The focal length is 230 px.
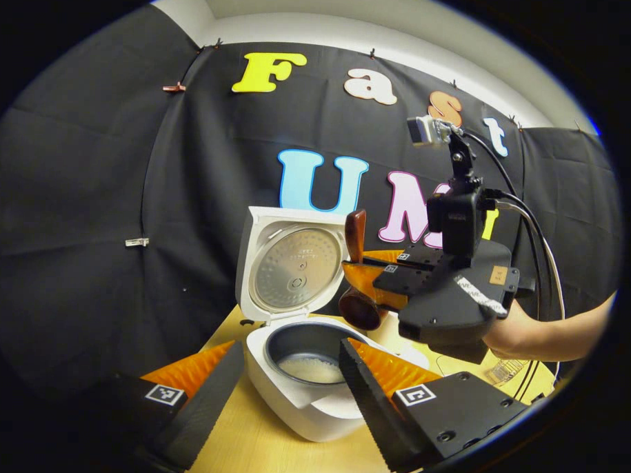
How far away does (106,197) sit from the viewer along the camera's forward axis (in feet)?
1.525

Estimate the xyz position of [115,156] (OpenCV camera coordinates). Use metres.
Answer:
(-0.652, -0.316, 0.461)

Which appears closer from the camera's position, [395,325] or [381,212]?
[395,325]

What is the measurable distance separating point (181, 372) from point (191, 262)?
77.0 centimetres

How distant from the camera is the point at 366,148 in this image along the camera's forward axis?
77.3 centimetres

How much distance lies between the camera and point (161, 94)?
549mm

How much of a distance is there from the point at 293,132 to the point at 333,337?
76.2 cm

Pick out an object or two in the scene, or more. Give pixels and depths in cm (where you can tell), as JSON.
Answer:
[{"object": "table", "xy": [261, 449]}, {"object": "rice cooker", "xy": [302, 396], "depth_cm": 23.2}, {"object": "wooden spoon", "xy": [359, 310]}]

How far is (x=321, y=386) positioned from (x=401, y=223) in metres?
0.711

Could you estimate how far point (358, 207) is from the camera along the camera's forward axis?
792 millimetres

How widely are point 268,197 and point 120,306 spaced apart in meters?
0.730

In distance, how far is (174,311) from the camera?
731mm

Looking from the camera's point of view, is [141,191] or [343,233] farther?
[141,191]

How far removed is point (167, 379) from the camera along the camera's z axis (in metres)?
0.070

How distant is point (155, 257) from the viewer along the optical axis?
691 millimetres

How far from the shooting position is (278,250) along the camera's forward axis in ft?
1.175

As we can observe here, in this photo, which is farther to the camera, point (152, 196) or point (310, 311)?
point (152, 196)

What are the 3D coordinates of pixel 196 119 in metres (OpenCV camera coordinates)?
(-0.453, -0.536, 0.666)
